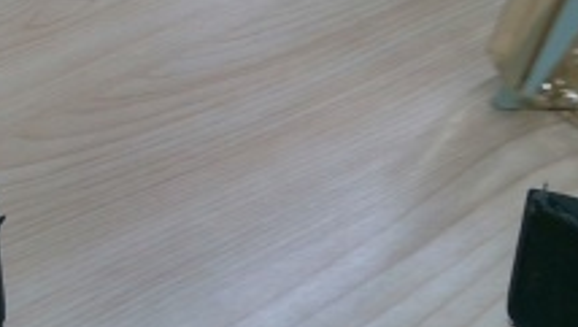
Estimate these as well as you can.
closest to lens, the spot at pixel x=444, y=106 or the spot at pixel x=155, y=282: spot at pixel x=155, y=282
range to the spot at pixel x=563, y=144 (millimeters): 231
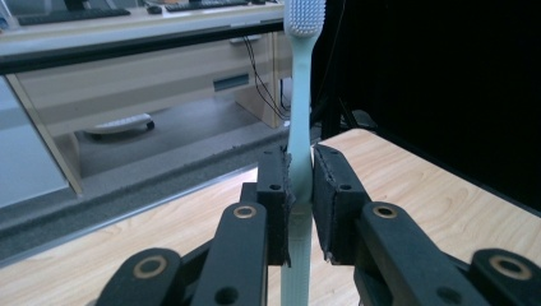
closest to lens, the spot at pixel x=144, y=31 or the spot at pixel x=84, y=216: spot at pixel x=144, y=31
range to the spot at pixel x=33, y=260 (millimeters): 360
